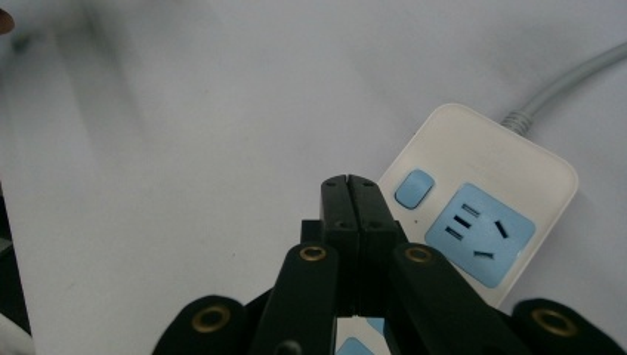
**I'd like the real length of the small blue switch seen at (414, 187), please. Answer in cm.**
Roughly 1.9 centimetres.

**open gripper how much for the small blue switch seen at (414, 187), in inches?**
About 0.5 inches, judging by the image.

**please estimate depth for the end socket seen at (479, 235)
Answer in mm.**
It's 136 millimetres away.

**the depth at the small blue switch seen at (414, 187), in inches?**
Somewhere near 5.8 inches.

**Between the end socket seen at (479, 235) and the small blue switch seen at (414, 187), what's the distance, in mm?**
My estimate is 34 millimetres.

